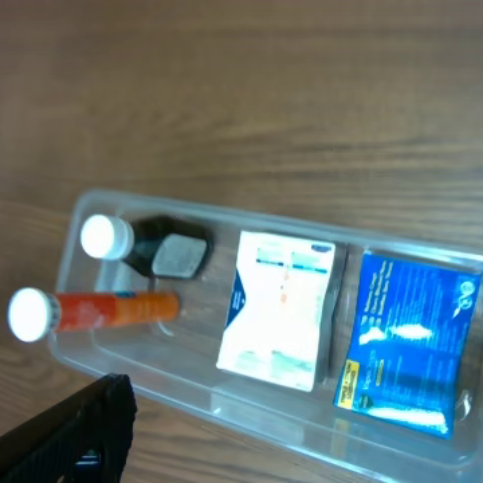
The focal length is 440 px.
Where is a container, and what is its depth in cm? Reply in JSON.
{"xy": [164, 354], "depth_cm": 40.5}
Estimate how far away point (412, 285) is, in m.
0.299
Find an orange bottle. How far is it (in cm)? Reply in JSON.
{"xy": [44, 313], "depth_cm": 27.6}
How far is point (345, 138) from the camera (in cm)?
36.7
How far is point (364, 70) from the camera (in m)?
0.367
